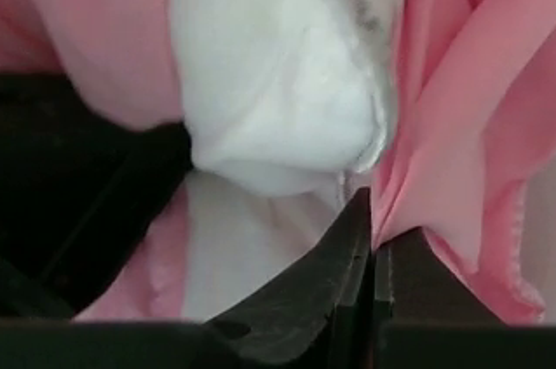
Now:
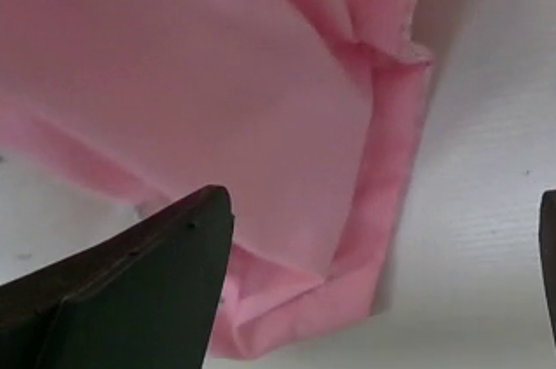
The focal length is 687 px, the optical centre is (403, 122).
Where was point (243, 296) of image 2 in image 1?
out of view
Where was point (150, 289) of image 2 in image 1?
on the gripper
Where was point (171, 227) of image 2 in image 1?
on the gripper
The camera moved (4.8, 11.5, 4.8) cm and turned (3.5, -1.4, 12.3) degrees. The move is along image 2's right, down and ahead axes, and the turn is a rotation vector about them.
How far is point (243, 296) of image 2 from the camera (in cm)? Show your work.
Same point in image 1: out of view, so can't triangulate
Depth ≈ 33.4 cm
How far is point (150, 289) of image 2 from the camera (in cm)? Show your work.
Same point in image 1: it moves with the camera, so can't triangulate
Depth ≈ 10.4 cm
